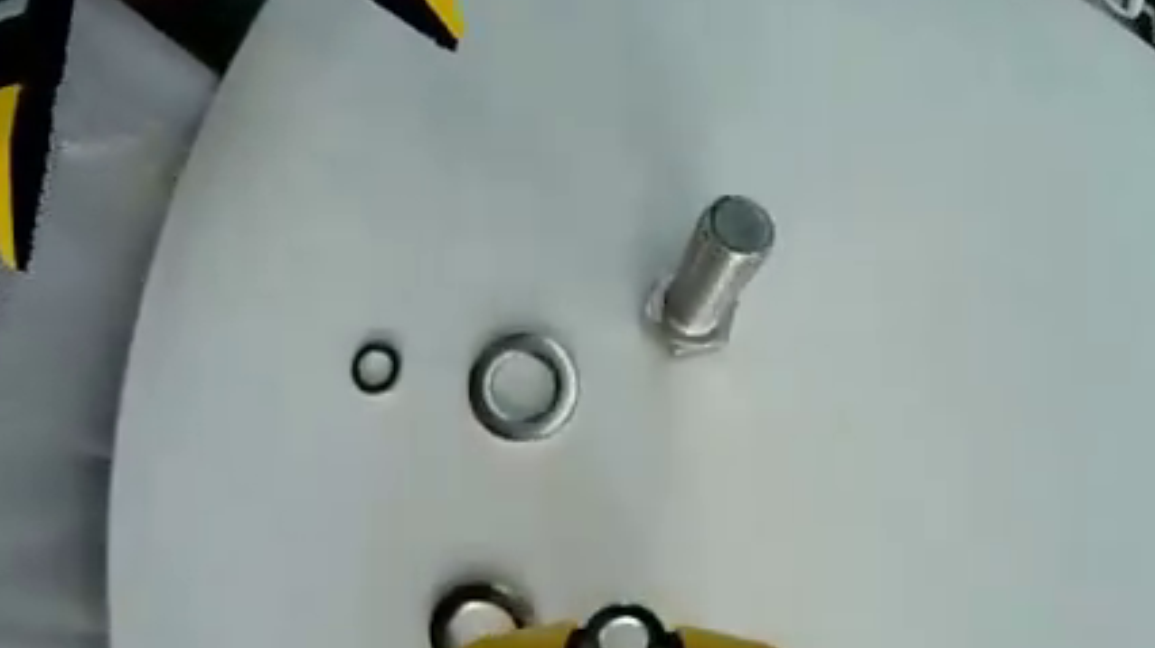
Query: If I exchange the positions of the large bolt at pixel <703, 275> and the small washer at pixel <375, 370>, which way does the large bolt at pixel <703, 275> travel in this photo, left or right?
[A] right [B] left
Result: B
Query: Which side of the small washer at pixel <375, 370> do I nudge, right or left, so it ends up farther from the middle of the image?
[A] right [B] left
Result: A
